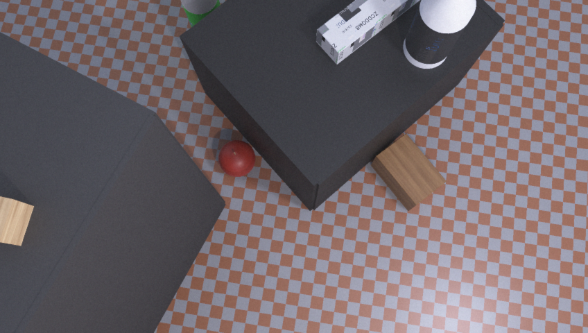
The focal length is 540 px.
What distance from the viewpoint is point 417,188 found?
85.1cm

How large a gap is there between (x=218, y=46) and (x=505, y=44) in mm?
547

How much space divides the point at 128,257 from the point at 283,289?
1.194 ft

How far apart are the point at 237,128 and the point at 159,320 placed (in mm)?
342

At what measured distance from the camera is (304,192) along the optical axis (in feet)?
2.65

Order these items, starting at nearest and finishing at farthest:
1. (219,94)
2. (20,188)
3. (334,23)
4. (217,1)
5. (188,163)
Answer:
(20,188) < (188,163) < (334,23) < (219,94) < (217,1)

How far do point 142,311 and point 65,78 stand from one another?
0.38 meters

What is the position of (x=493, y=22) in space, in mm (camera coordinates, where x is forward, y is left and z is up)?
(750, -278, 201)

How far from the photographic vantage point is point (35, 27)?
3.255 ft

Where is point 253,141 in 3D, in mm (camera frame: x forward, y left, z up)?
(877, 66, 41)

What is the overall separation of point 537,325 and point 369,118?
1.498 ft

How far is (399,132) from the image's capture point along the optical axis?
885 mm

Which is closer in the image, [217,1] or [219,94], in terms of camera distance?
[219,94]

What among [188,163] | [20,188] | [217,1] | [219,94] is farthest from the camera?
[217,1]

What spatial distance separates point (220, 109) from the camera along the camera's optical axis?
94.4cm

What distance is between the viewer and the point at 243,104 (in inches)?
28.48

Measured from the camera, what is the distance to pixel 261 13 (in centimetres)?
75.5

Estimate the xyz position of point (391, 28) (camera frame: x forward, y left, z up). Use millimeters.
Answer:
(749, -136, 193)

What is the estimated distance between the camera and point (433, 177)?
85.4 cm

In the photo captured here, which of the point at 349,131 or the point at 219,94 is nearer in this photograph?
the point at 349,131

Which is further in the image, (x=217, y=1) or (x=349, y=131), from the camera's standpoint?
(x=217, y=1)

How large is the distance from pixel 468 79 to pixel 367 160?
25.5 cm

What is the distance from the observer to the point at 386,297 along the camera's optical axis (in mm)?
876
